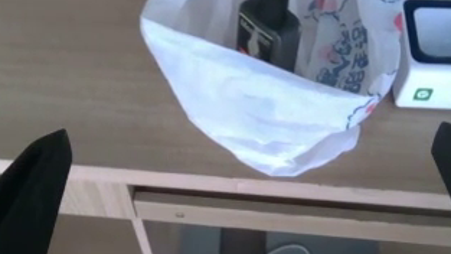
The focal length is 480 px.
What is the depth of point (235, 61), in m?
0.42
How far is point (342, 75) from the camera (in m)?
0.54
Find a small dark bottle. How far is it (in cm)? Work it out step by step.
Position in the image: (268, 23)
Endpoints: (240, 13), (298, 23)
Apparent size = √((298 − 240)² + (23 − 13)²) = 59 px
Actual size ≈ 5.8 cm
Depth = focal length × actual size / apparent size = 480 × 5.8 / 59 = 47.2 cm
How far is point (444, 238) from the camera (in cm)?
57.2
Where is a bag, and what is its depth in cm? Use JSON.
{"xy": [278, 116], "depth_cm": 43.4}
